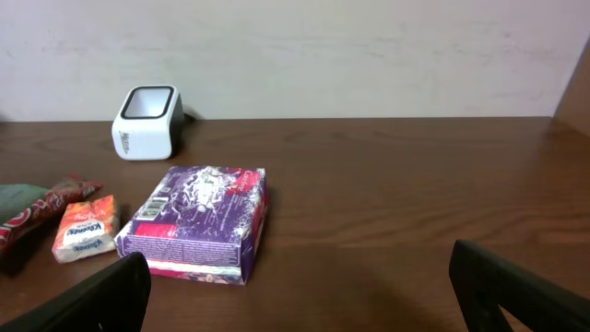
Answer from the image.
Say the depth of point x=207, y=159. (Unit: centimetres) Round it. Around 47 cm.
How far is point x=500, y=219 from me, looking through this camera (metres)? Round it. Around 0.35 m.
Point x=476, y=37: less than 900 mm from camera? Yes.
